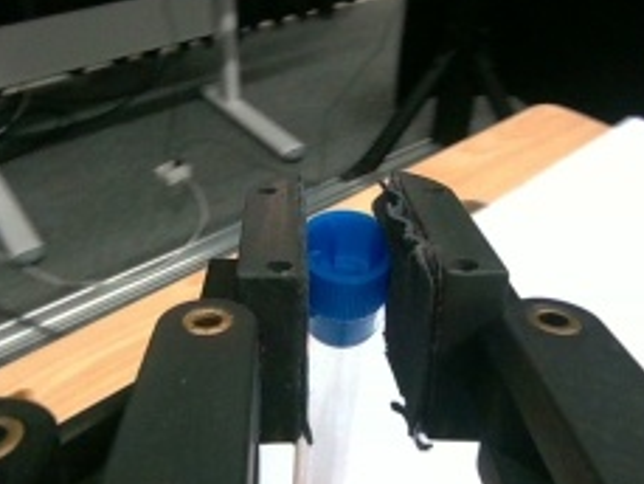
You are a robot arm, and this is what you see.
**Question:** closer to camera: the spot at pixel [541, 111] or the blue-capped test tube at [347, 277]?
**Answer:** the blue-capped test tube at [347, 277]

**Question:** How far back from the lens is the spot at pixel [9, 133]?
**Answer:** 1.73 metres

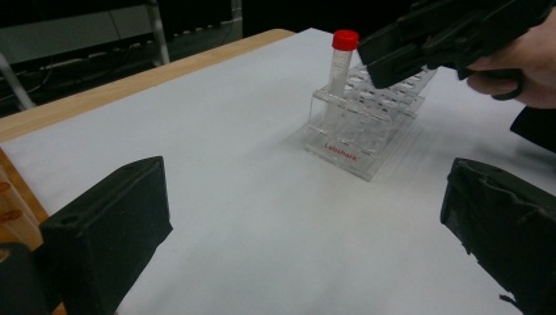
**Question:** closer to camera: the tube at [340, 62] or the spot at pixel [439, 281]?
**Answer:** the spot at pixel [439, 281]

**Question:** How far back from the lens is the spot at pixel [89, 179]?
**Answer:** 0.27 metres

